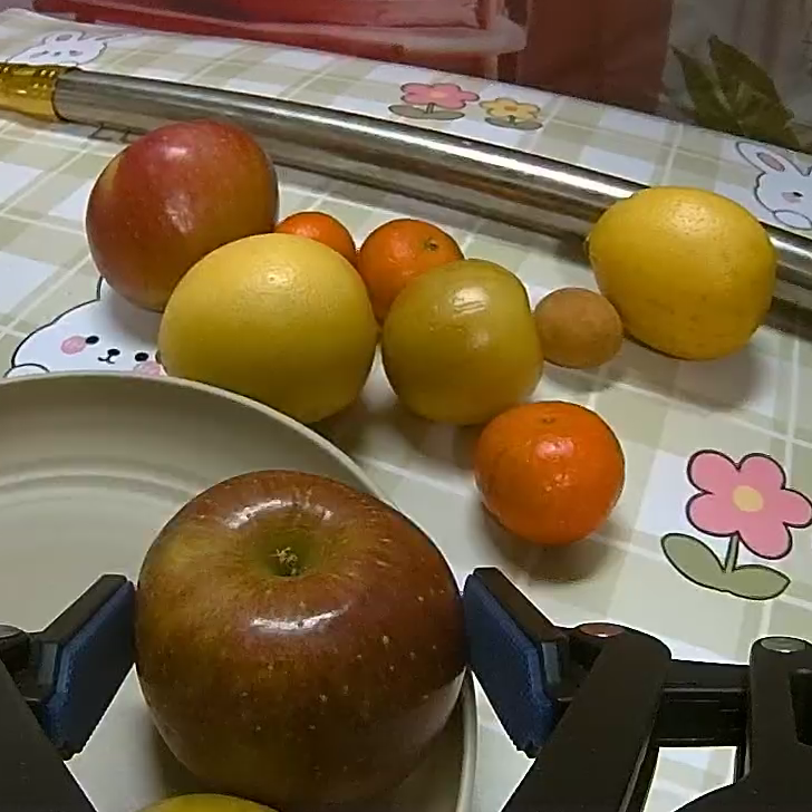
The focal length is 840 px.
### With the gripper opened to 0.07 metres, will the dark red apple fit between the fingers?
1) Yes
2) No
1) Yes

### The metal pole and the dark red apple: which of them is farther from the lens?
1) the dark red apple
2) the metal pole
2) the metal pole

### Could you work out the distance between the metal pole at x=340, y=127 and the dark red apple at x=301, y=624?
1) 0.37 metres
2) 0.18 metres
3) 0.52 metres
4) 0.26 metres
4) 0.26 metres

